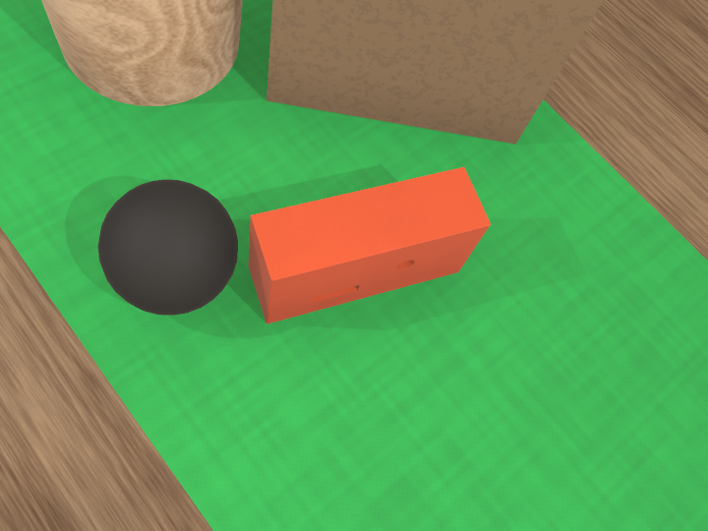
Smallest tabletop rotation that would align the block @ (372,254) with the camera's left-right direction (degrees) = 19
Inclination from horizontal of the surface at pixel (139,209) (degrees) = 22
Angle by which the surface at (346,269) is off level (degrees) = 90
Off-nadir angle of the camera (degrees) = 27
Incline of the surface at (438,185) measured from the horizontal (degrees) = 0
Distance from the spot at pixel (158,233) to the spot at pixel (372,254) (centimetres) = 8.0
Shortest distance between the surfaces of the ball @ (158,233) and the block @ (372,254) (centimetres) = 0.5
